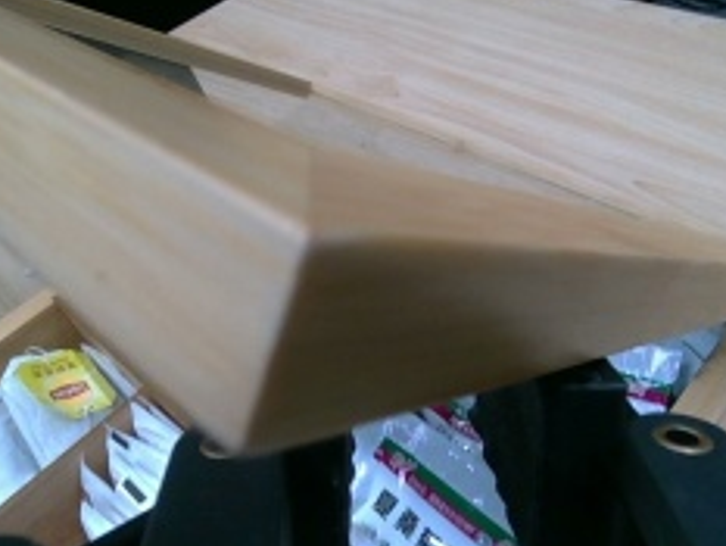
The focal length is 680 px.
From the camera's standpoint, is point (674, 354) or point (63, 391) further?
point (63, 391)

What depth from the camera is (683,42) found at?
0.442 meters

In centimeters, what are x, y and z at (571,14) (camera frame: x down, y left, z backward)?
(-18.7, -15.1, -49.1)

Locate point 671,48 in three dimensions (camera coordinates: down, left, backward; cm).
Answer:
(-14.6, -20.1, -44.2)

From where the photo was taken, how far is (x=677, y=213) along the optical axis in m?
0.343

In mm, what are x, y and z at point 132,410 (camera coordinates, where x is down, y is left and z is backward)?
(46, 76, -224)

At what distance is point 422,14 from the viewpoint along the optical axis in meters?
0.530

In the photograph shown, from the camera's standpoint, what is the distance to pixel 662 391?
0.195 metres

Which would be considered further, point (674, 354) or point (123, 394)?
point (123, 394)

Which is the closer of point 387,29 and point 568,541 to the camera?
point 568,541

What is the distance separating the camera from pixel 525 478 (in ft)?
0.263

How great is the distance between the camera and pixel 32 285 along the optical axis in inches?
15.28

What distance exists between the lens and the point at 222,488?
65 mm

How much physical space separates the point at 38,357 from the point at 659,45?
1.352ft

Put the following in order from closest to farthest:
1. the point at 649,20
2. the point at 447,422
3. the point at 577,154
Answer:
the point at 447,422 < the point at 577,154 < the point at 649,20

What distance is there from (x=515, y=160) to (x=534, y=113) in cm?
4.7

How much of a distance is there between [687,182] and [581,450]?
1.065 feet

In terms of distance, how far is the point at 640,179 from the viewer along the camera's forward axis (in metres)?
0.364

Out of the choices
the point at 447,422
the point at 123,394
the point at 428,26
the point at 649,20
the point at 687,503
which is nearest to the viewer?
the point at 687,503

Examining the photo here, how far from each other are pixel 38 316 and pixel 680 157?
0.328m

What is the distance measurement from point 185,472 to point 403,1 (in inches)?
21.27

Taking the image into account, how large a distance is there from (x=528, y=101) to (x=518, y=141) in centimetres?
4.2

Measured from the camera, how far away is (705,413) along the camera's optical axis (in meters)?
0.189
